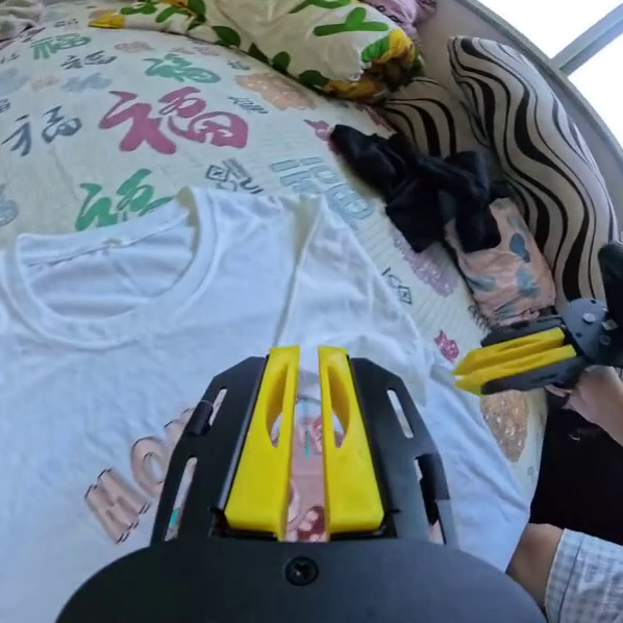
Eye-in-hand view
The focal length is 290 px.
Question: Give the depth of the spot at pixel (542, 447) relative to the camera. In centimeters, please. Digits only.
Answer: 47.6

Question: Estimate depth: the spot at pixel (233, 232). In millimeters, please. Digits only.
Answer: 306

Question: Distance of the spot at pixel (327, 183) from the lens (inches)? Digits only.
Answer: 17.6

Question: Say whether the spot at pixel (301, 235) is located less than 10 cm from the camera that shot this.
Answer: nope

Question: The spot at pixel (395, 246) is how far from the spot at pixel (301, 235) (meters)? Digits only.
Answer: 0.179

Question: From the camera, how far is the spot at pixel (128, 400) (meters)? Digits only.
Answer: 0.187

